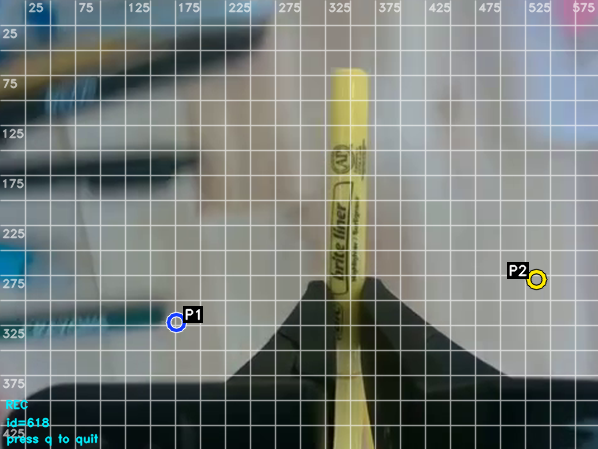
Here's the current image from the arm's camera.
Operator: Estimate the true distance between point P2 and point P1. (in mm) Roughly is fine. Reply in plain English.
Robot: Roughly 146 millimetres in a straight line.
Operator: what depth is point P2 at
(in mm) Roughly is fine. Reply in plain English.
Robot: Its depth is about 167 millimetres.
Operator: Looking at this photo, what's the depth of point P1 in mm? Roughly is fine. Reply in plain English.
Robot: It's about 161 millimetres away.
